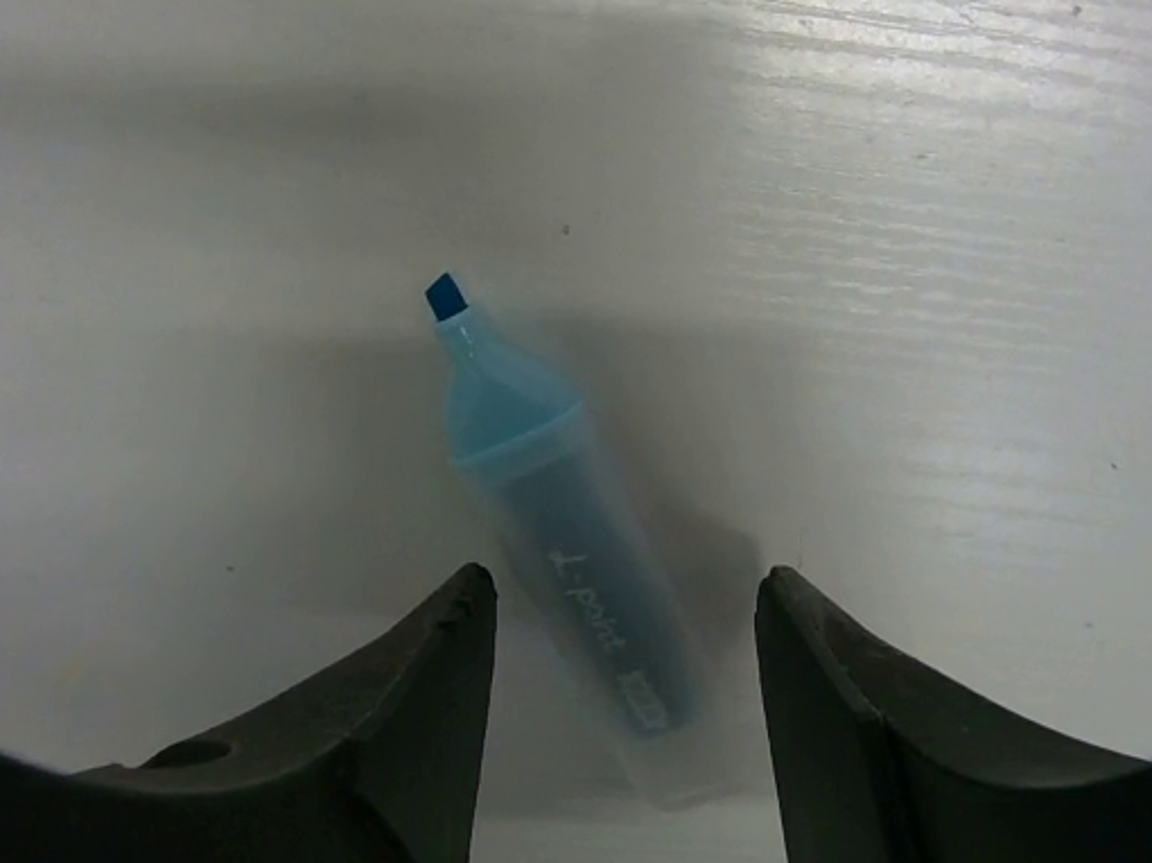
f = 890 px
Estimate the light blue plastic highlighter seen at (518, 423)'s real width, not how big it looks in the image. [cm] Around 1.8 cm, I'd say.
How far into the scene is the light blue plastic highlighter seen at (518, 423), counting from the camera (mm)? It's about 130 mm away.
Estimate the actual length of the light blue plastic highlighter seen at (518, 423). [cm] I make the light blue plastic highlighter seen at (518, 423) about 8.6 cm.
